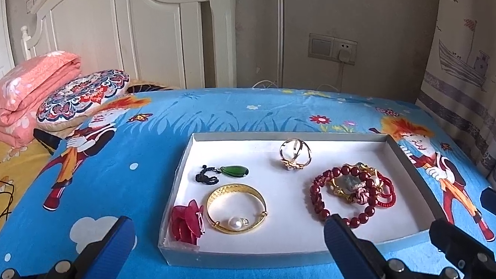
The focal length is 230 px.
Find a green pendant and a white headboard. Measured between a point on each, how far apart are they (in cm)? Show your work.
Green pendant: pixel (236, 170), depth ≈ 27.6 cm
White headboard: pixel (126, 20), depth ≈ 79.1 cm
Offset across the image ≈ 73.8 cm
Depth offset = 79.1 − 27.6 = 51.5 cm
Straight-line distance = √(offset across the image² + depth offset²) = √(73.8² + 51.5²) = 90.0 cm
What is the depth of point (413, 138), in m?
0.341
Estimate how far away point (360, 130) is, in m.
0.363
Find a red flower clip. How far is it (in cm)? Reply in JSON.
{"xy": [188, 223], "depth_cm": 17.7}
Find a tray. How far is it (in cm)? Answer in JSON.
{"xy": [242, 261], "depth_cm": 17.1}
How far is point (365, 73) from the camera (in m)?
0.704
